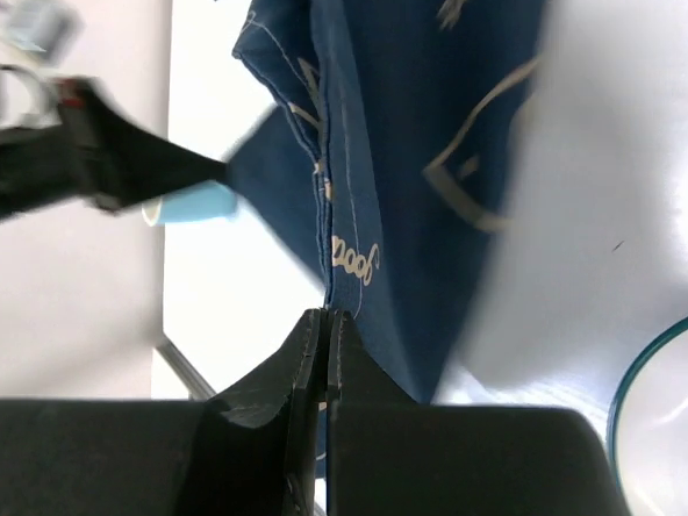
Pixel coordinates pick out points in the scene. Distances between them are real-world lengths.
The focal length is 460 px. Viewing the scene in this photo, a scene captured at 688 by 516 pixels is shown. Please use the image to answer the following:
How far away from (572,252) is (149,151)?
1.020ft

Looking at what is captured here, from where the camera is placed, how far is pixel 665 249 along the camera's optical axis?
0.229 meters

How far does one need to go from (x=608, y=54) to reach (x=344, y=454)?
0.286 metres

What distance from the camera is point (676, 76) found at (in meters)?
0.221

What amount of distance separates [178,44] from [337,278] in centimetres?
74.0

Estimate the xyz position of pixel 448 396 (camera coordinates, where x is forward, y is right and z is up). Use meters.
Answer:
(0.336, 0.077, -0.103)

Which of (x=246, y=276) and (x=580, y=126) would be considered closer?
(x=580, y=126)

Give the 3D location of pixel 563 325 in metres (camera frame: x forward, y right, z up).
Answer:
(0.271, 0.131, -0.041)

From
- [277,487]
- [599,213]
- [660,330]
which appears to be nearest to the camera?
[277,487]

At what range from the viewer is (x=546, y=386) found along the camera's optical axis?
0.280 metres

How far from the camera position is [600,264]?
253 millimetres

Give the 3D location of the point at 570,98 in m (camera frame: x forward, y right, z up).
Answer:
(0.262, 0.131, 0.093)

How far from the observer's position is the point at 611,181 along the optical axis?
246 millimetres

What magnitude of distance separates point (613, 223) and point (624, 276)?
2.9 cm

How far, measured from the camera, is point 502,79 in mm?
284

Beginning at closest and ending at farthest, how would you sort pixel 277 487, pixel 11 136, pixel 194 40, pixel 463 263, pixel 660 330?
pixel 277 487, pixel 660 330, pixel 463 263, pixel 11 136, pixel 194 40

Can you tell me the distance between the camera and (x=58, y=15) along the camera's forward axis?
0.320 metres

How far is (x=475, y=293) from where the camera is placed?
1.021 feet

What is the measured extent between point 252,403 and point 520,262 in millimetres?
253

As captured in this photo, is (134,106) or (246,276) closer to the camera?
(246,276)

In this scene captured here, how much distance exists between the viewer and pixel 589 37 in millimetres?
252

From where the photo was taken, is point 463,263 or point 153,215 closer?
point 463,263

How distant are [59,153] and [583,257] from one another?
35.8cm
